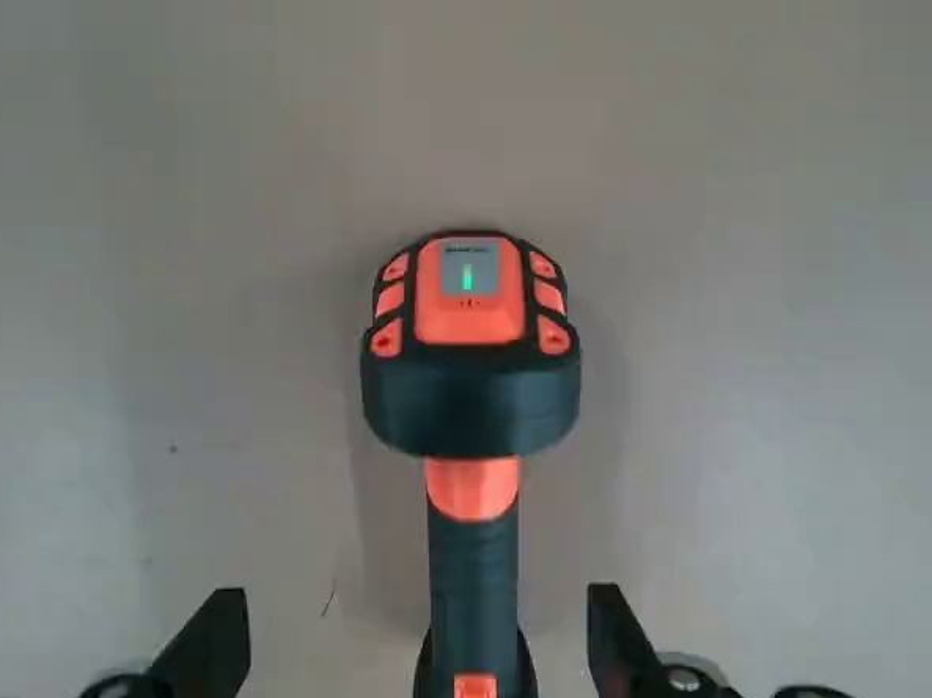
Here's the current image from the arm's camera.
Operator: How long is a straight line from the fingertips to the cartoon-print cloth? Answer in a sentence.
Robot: No cartoon-print cloth in view, so I can't say.
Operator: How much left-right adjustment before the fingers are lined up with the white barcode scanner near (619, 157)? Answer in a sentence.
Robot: I'd need a view that shows the white barcode scanner, and this one doesn't.
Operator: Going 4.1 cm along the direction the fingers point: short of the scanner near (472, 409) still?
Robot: No.
